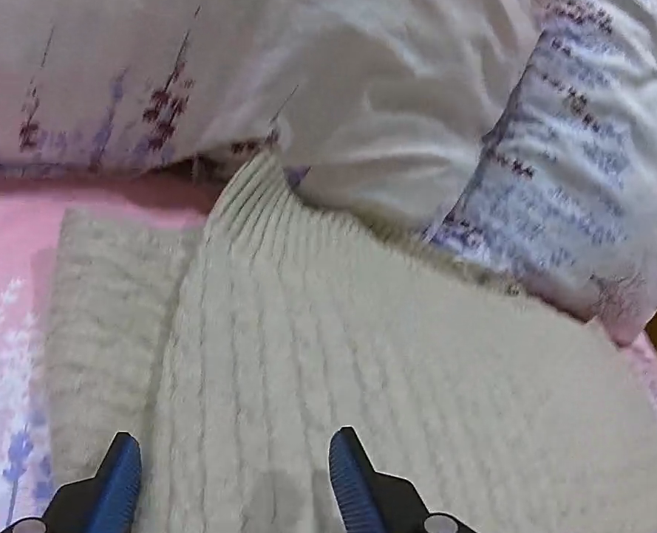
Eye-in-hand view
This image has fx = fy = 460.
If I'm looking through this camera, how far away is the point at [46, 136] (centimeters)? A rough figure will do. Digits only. 18
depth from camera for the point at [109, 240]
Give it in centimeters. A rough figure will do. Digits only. 17
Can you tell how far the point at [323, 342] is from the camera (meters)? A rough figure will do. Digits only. 0.19
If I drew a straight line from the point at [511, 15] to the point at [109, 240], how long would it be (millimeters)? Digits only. 267
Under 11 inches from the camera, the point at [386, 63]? yes
